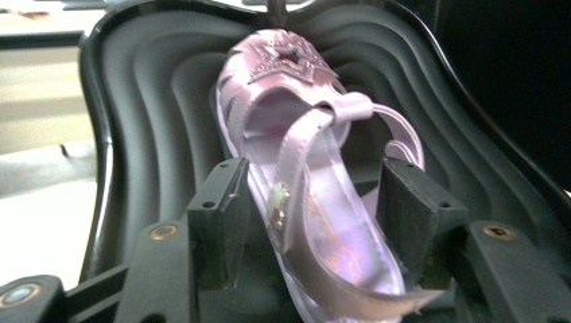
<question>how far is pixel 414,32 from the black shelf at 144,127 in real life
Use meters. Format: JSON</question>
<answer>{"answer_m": 0.240}</answer>
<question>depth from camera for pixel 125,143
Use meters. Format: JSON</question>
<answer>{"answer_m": 0.167}</answer>
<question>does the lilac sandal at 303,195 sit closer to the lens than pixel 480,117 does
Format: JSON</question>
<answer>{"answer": true}</answer>
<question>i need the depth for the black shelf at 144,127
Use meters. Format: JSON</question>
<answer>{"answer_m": 0.175}</answer>
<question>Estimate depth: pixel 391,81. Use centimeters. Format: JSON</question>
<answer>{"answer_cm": 23.7}</answer>
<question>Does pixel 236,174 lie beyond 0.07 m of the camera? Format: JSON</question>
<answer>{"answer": true}</answer>
